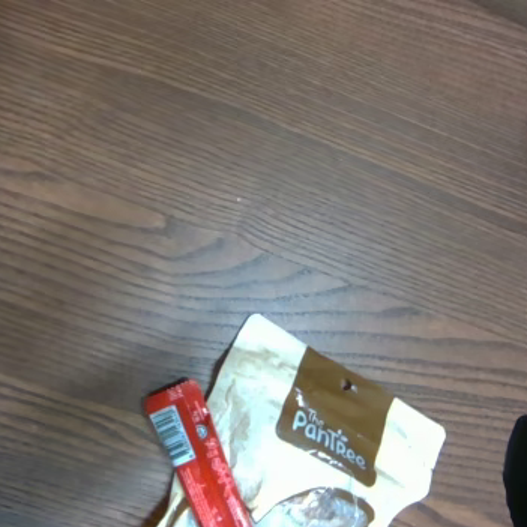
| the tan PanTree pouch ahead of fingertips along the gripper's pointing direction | 14.6 centimetres. |
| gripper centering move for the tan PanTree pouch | Right by 5.7 centimetres, down by 15.2 centimetres. |
